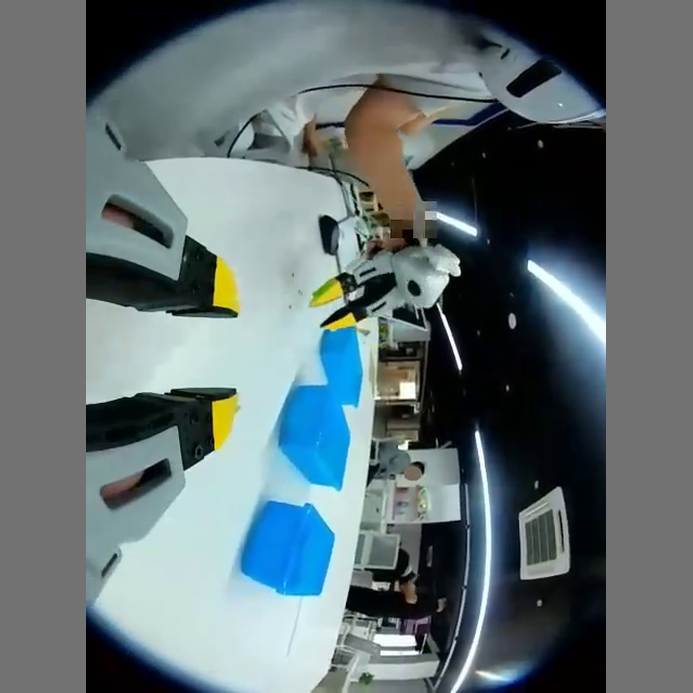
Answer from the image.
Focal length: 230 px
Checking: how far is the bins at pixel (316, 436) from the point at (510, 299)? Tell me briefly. Close to 349 centimeters.
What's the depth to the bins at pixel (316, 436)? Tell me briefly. That's 26 centimeters.
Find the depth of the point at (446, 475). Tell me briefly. It's 399 centimeters away.
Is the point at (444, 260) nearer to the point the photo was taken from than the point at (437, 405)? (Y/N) Y
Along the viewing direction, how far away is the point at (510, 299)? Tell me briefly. The point at (510, 299) sits about 262 centimeters away.
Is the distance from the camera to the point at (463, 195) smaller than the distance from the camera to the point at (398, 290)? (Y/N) N
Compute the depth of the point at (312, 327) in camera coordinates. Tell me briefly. 41 centimeters, roughly.
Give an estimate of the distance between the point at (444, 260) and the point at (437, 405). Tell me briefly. About 467 centimeters, straight-line.
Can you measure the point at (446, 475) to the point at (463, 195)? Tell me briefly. Around 579 centimeters.
